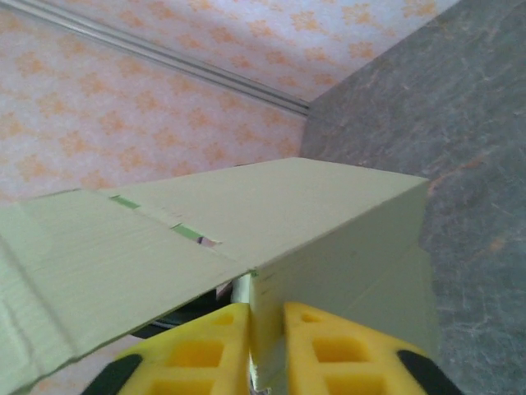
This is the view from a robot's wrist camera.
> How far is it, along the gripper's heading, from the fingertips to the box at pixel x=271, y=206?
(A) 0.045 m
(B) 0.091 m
(A) 0.045 m
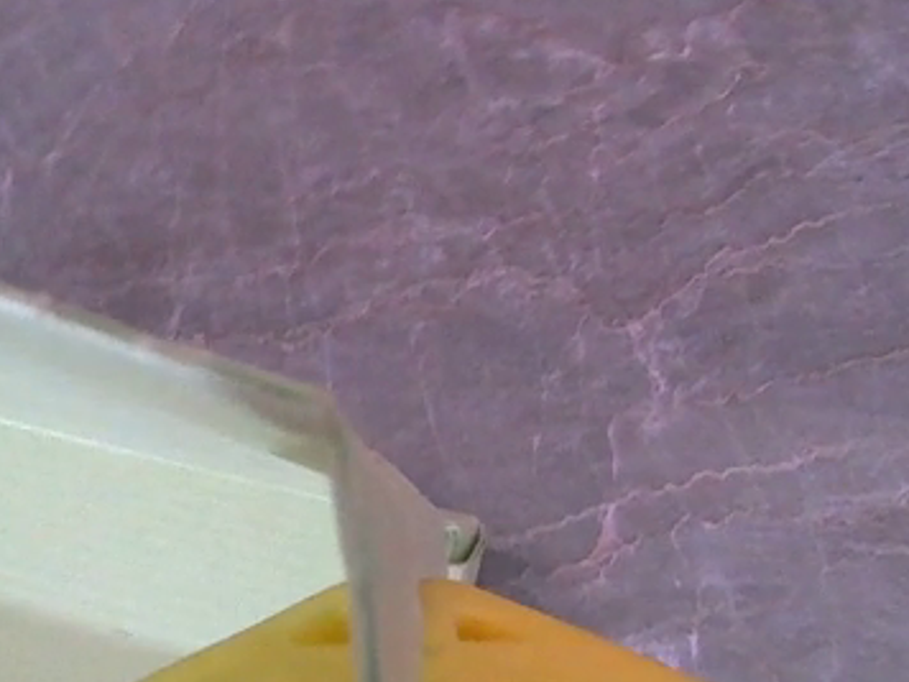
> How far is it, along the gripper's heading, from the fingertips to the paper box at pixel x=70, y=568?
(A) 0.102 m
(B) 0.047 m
(A) 0.102 m
